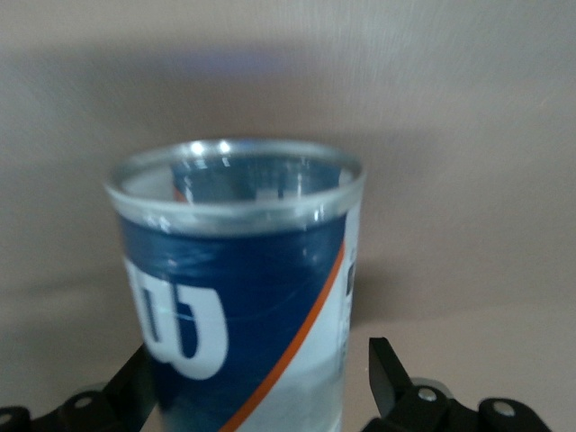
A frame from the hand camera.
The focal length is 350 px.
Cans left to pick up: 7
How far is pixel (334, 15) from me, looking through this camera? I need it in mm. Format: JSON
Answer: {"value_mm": 126}
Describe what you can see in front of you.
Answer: A clear, open-topped cylindrical container with a metal rim and a blue, white and orange label stands in front of a plain, light-coloured surface, with black gripper fingers on either side.
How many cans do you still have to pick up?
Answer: 7 cans
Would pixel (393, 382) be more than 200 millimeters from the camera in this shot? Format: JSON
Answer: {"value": false}
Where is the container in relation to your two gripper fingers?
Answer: Between them
